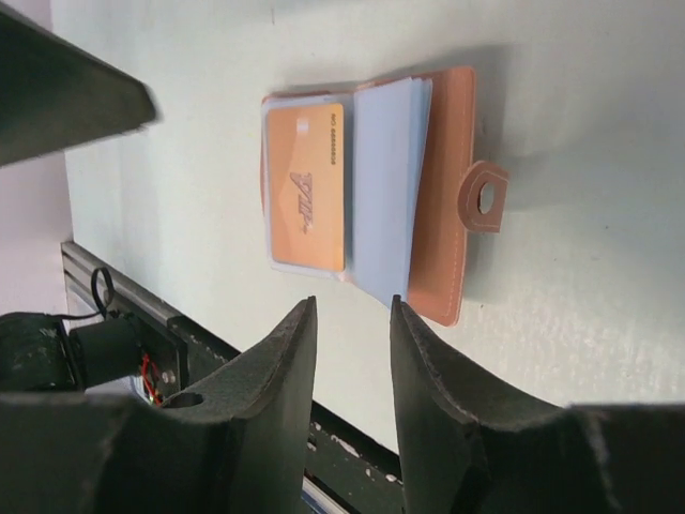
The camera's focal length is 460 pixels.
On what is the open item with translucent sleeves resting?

On a pale, flat surface.

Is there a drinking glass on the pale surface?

No, there is no drinking glass on the surface.

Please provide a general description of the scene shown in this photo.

An open card holder with a pinkish-brown cover and translucent sleeves lies on a pale, flat surface, with an orange card in one of its sleeves. Two dark gripper fingers extend from the bottom of the view, and another dark object intrudes at the upper left. Beyond the edge of the surface at the lower left, a black device with a cable and some red wires can be seen.

remaining end effector advance to the point near (445, 182)? A rough figure will do. Tell me briefly.

Looks like 6 centimetres.

